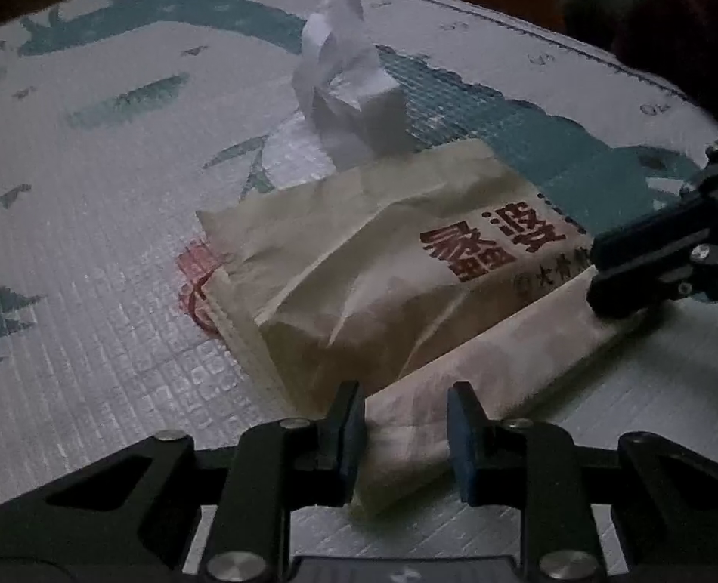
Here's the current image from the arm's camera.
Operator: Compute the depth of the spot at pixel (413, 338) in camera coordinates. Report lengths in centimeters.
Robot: 19 centimeters
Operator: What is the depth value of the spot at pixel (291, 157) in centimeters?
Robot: 31 centimeters
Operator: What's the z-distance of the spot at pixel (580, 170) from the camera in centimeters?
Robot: 29 centimeters
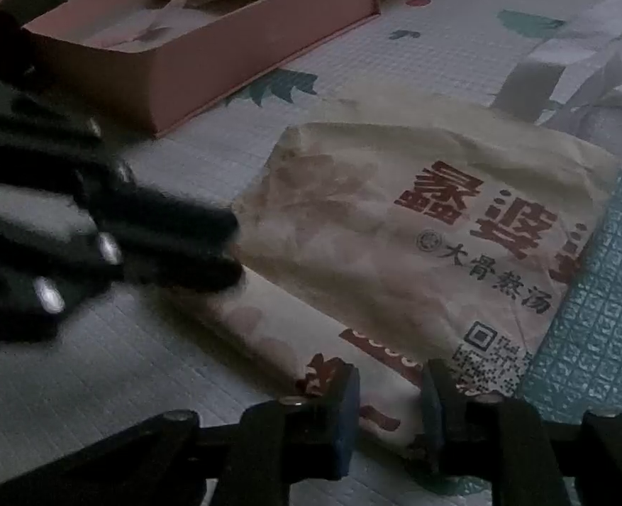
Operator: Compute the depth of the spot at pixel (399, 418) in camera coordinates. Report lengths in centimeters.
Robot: 16 centimeters
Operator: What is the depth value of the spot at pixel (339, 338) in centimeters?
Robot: 18 centimeters
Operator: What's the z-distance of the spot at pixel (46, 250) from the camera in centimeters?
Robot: 14 centimeters
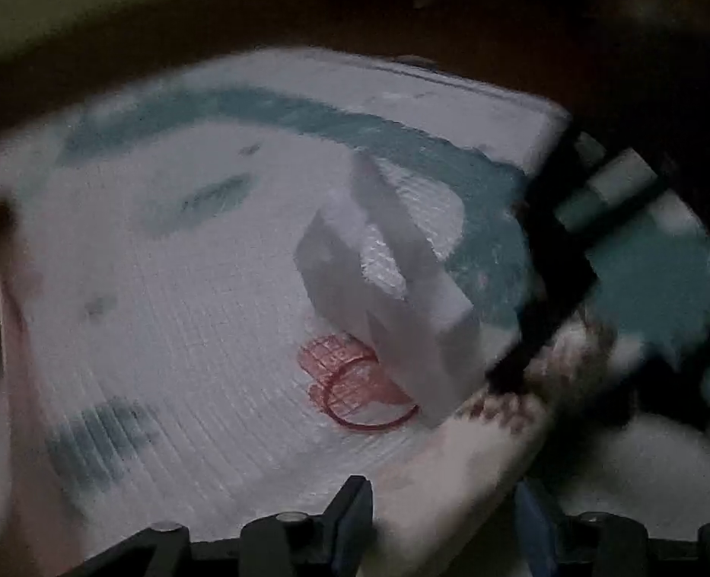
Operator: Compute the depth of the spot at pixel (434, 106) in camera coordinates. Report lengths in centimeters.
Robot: 55 centimeters
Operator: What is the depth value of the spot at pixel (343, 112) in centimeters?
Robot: 56 centimeters
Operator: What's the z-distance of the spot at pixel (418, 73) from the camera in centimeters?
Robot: 67 centimeters
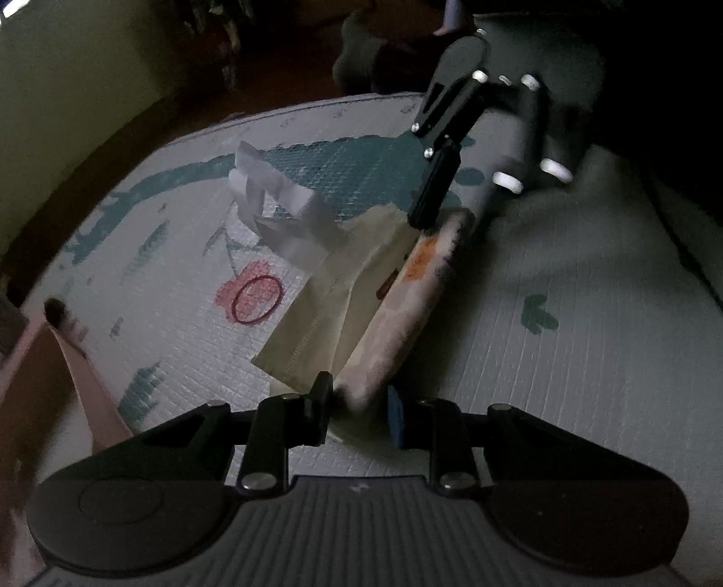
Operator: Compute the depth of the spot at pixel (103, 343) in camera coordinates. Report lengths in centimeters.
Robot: 28 centimeters
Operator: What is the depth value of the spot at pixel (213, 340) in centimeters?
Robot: 23 centimeters
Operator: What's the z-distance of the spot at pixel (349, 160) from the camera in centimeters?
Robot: 33 centimeters
